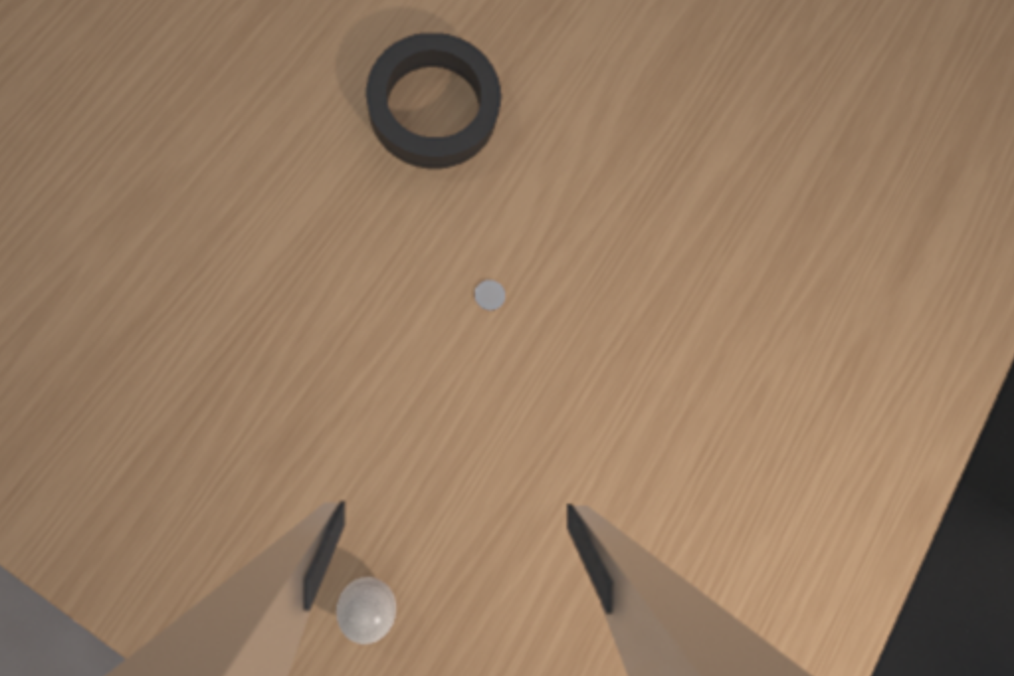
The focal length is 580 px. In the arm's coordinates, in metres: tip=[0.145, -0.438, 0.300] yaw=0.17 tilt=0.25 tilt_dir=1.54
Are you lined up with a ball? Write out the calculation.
Ball: pixel (365, 611)
Spot straight below the gripper: (429, 447)
Gap right in the picture ≈ -0.041 m
Gap up in the picture ≈ -0.101 m
Picture right, in the arm's axes = (cos(yaw), sin(yaw)) = (cos(0.17), sin(0.17)) = (0.986, 0.169)
Picture up, in the arm's axes = (-sin(yaw), cos(yaw)) = (-0.169, 0.986)
Move = gap right * picture right + gap up * picture up = -0.041 * (0.986, 0.169) + (-0.101) * (-0.169, 0.986) = (-0.023, -0.107) m
Target = tip + move = (0.145, -0.438) + (-0.023, -0.107) = (0.122, -0.545) m
Length of the move = sqrt((-0.023)^2 + (-0.107)^2) = 0.109 m
Lined up (within 0.02 m)? 0.109 >= 0.02, so no
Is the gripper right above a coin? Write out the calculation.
Coin: pixel (490, 294)
Spot straight below the gripper: (429, 447)
Gap right in the picture ≈ 0.045 m
Gap up in the picture ≈ 0.117 m
Picture right, in the arm's axes = (cos(yaw), sin(yaw)) = (cos(0.17), sin(0.17)) = (0.986, 0.169)
Picture up, in the arm's axes = (-sin(yaw), cos(yaw)) = (-0.169, 0.986)
Move = gap right * picture right + gap up * picture up = 0.045 * (0.986, 0.169) + 0.117 * (-0.169, 0.986) = (0.025, 0.123) m
Target = tip + move = (0.145, -0.438) + (0.025, 0.123) = (0.170, -0.315) m
Length of the move = sqrt(0.025^2 + 0.123^2) = 0.126 m
Lined up (within 0.02 m)? 0.126 >= 0.02, so no
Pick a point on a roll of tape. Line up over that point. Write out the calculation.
Roll of tape: pixel (440, 58)
Spot straight below the gripper: (429, 447)
Gap right in the picture ≈ 0.003 m
Gap up in the picture ≈ 0.313 m
Picture right, in the arm's axes = (cos(yaw), sin(yaw)) = (cos(0.17), sin(0.17)) = (0.986, 0.169)
Picture up, in the arm's axes = (-sin(yaw), cos(yaw)) = (-0.169, 0.986)
Move = gap right * picture right + gap up * picture up = 0.003 * (0.986, 0.169) + 0.313 * (-0.169, 0.986) = (-0.050, 0.309) m
Target = tip + move = (0.145, -0.438) + (-0.050, 0.309) = (0.095, -0.129) m
Length of the move = sqrt((-0.050)^2 + 0.309^2) = 0.313 m
Already lined up (within 0.02 m)? 0.313 >= 0.02, so no
